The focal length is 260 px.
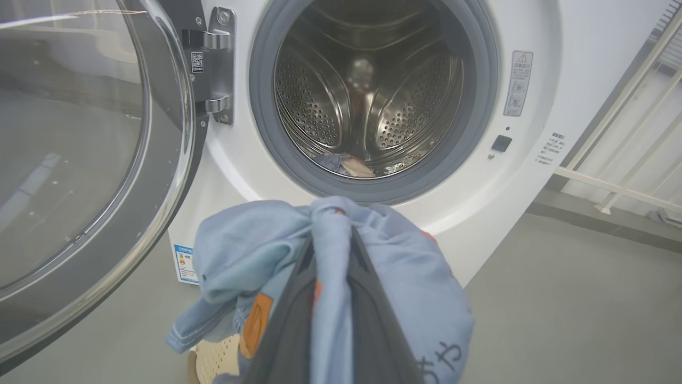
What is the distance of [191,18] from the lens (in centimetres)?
23.4

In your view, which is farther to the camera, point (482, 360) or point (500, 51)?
point (482, 360)

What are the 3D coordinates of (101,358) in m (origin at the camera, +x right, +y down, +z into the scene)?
(-0.386, 0.275, 0.393)

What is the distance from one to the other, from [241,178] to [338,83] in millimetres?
369

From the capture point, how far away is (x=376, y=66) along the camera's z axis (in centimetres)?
62.8

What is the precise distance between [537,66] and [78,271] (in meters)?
0.495

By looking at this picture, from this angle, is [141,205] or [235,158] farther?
[235,158]

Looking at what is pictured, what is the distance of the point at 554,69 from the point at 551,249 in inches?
39.28

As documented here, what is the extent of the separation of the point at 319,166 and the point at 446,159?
200 mm

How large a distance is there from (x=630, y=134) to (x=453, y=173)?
1412 millimetres

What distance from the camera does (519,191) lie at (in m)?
0.384

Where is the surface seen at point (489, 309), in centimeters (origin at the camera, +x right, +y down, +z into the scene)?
(39.3, 32.2, 67.6)

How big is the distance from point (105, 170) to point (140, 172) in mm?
26

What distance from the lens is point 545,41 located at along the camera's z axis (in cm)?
28.8

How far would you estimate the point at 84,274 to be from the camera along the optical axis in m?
0.176

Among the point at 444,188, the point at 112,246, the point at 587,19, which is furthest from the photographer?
the point at 444,188

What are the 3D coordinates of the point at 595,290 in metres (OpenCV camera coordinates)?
(0.871, 0.354, 0.846)

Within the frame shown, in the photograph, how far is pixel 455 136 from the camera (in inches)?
14.61

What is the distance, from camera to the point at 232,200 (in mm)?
398

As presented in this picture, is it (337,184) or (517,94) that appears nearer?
(517,94)

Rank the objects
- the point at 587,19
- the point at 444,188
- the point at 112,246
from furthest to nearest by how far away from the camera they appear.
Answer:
1. the point at 444,188
2. the point at 587,19
3. the point at 112,246

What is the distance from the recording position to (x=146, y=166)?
0.230 metres

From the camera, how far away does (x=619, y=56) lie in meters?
0.284
